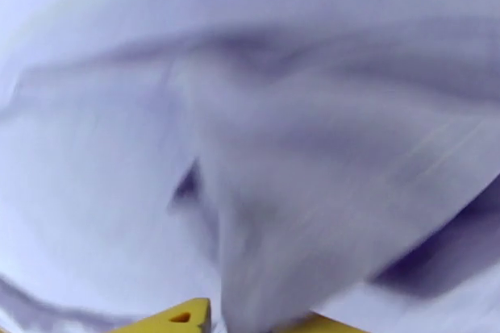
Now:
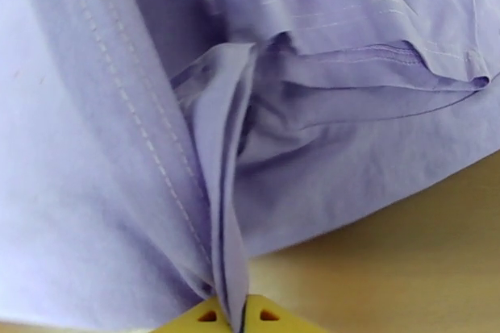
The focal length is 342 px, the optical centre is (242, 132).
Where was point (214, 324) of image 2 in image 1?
on the gripper
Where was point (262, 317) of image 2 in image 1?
on the gripper
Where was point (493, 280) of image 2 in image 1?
out of view
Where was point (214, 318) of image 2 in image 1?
on the gripper
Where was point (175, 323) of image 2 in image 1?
on the gripper
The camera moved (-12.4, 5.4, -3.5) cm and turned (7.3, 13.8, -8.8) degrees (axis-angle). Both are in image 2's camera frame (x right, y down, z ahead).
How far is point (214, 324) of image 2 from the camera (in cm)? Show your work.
Match in image 1: it moves with the camera, so can't triangulate
Depth ≈ 7.2 cm
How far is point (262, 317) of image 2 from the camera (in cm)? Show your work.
Match in image 1: it moves with the camera, so can't triangulate
Depth ≈ 7.6 cm
